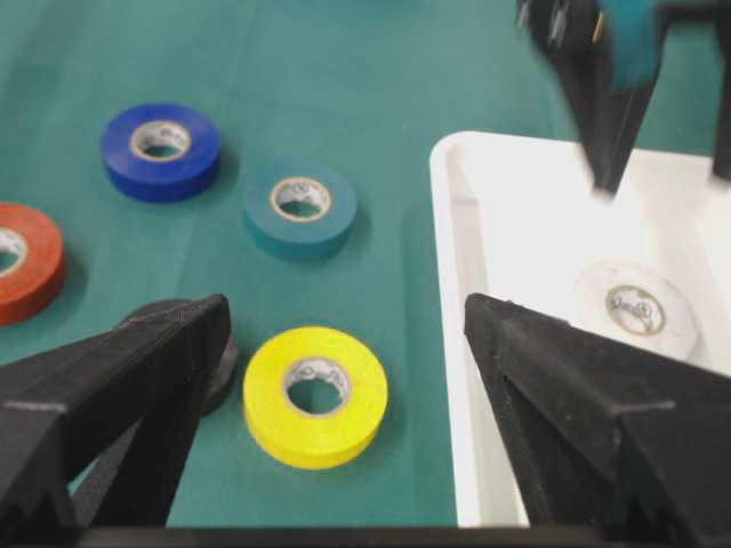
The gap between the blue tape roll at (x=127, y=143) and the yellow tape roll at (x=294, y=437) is 12.1 cm.
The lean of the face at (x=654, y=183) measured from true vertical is 16°.
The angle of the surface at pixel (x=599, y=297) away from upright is 88°.
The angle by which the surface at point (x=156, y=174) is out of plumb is 88°.
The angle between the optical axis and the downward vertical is 39°.
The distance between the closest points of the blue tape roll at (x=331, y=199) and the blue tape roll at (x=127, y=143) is 2.6 cm.
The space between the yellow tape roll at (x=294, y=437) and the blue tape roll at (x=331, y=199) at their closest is 5.9 cm.
